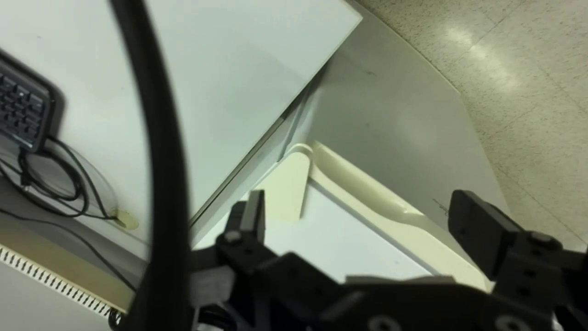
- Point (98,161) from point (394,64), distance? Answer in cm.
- 70.6 centimetres
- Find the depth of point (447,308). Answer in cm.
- 8.6 centimetres
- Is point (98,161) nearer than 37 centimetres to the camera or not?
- No
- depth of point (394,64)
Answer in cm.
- 84.5 centimetres
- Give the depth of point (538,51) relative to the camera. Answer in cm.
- 100.0 centimetres
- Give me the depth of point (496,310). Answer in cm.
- 7.5 centimetres
